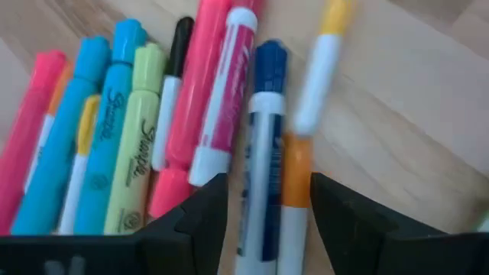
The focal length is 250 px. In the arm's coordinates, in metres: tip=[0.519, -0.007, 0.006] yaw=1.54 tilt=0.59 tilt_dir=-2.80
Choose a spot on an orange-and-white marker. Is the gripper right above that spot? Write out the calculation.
Orange-and-white marker: at (305, 121)
Where the gripper would land: (270, 180)
Offset right in the picture ≈ 0.016 m
Offset up in the picture ≈ 0.027 m
Picture right, in the arm's axes = (cos(yaw), sin(yaw)) = (cos(1.54), sin(1.54)) = (0.031, 1.000)
Picture up, in the arm's axes = (-sin(yaw), cos(yaw)) = (-1.000, 0.031)
Move = offset right × picture right + offset up × picture up = 0.016 × (0.031, 1.000) + 0.027 × (-1.000, 0.031) = (-0.027, 0.017) m
Goal = tip + move = (0.519, -0.007) + (-0.027, 0.017) = (0.492, 0.010) m
Distance to move = √((-0.027)² + 0.017²) = 0.032 m
Lined up (within 0.02 m)? 0.032 ≥ 0.02, so no
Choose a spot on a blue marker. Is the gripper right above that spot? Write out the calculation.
Blue marker: at (264, 145)
Where the gripper would land: (270, 180)
Offset right in the picture ≈ -0.002 m
Offset up in the picture ≈ 0.015 m
Picture right, in the arm's axes = (cos(yaw), sin(yaw)) = (cos(1.54), sin(1.54)) = (0.031, 1.000)
Picture up, in the arm's axes = (-sin(yaw), cos(yaw)) = (-1.000, 0.031)
Move = offset right × picture right + offset up × picture up = -0.002 × (0.031, 1.000) + 0.015 × (-1.000, 0.031) = (-0.015, -0.002) m
Goal = tip + move = (0.519, -0.007) + (-0.015, -0.002) = (0.504, -0.009) m
Distance to move = √((-0.015)² + (-0.002)²) = 0.015 m
Lined up (within 0.02 m)? 0.015 < 0.02, so yes
